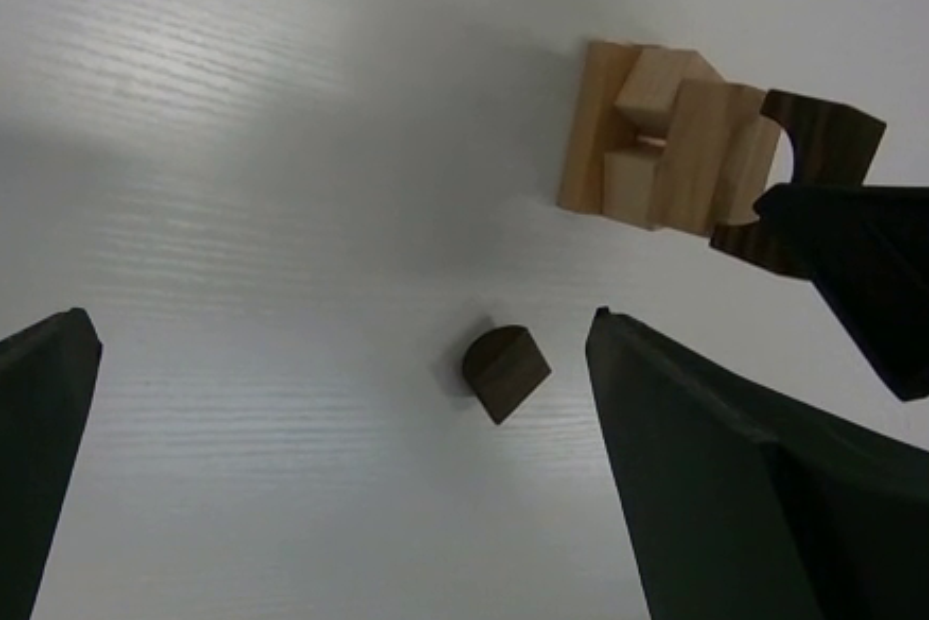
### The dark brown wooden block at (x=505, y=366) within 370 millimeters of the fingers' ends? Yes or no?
yes

